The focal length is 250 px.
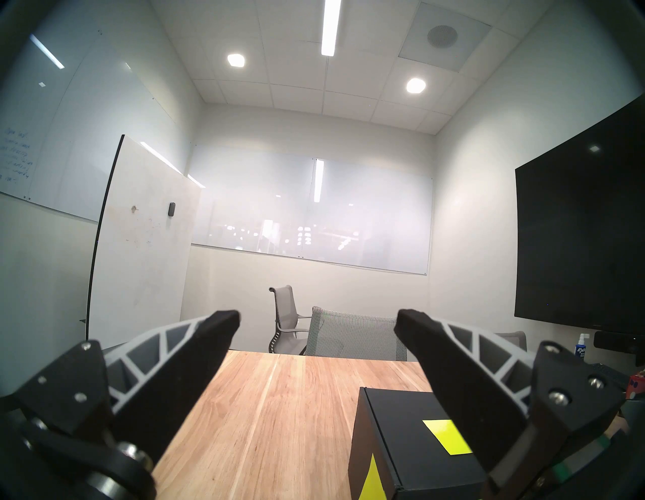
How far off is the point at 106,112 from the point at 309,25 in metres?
1.74

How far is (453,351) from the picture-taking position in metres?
0.07

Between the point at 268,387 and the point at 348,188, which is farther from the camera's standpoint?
the point at 348,188

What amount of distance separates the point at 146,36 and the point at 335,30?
1.60 metres

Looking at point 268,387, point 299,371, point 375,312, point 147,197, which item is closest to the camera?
point 268,387

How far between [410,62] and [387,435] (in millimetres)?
2718

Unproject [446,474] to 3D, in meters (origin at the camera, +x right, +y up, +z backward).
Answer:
(0.111, -0.201, -0.173)

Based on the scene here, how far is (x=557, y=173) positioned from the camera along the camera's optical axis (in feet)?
3.60

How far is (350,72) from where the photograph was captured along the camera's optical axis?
7.397 feet

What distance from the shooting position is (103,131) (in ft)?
4.77

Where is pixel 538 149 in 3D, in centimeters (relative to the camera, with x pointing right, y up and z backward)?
(146.7, 67.0, -139.7)

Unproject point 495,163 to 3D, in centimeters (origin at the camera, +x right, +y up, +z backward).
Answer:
(144.9, 70.4, -186.2)

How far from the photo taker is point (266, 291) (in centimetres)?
274.6

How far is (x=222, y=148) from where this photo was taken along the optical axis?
9.411 ft

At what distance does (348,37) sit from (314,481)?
2665 mm

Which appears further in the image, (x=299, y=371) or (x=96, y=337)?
(x=96, y=337)

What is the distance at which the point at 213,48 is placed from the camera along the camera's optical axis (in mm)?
2063

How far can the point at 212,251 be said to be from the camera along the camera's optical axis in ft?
9.01

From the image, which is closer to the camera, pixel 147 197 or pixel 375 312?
pixel 147 197

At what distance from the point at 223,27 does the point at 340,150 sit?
5.747 ft

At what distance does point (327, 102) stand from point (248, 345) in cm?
293.4

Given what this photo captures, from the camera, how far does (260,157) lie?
288.5 centimetres

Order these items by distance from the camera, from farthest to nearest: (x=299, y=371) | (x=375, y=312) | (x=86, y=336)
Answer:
(x=375, y=312) → (x=86, y=336) → (x=299, y=371)
